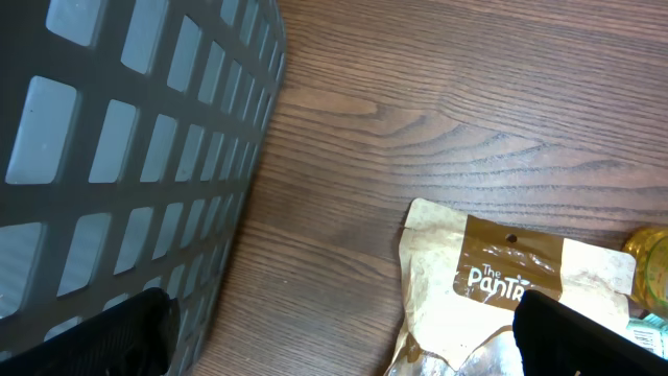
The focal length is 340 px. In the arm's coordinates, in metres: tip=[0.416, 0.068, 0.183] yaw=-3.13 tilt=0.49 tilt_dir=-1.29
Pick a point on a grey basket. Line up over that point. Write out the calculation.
Grey basket: pixel (142, 78)
Where the gripper would land: (365, 234)
Gap right in the image ≈ -0.066 m
Gap up in the image ≈ 0.071 m
Image right, in the arm's axes = (cos(yaw), sin(yaw)) = (cos(-3.13), sin(-3.13)) = (-1.000, -0.012)
Image up, in the arm's axes = (-sin(yaw), cos(yaw)) = (0.012, -1.000)
Move = gap right × image right + gap up × image up = -0.066 × (-1.000, -0.012) + 0.071 × (0.012, -1.000) = (0.067, -0.070) m
New position = tip + move = (0.416, 0.068) + (0.067, -0.070) = (0.483, -0.002) m
Distance to move = √(0.067² + (-0.070)²) = 0.097 m
Lined up before the move (within 0.02 m)? 0.097 ≥ 0.02, so no
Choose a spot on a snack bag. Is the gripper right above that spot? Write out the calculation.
Snack bag: pixel (474, 260)
Where the gripper would land: (365, 234)
Gap right in the image ≈ 0.079 m
Gap up in the image ≈ -0.014 m
Image right, in the arm's axes = (cos(yaw), sin(yaw)) = (cos(-3.13), sin(-3.13)) = (-1.000, -0.012)
Image up, in the arm's axes = (-sin(yaw), cos(yaw)) = (0.012, -1.000)
Move = gap right × image right + gap up × image up = 0.079 × (-1.000, -0.012) + (-0.014) × (0.012, -1.000) = (-0.079, 0.013) m
New position = tip + move = (0.416, 0.068) + (-0.079, 0.013) = (0.337, 0.081) m
Distance to move = √((-0.079)² + 0.013²) = 0.080 m
Lined up (within 0.02 m)? 0.080 ≥ 0.02, so no
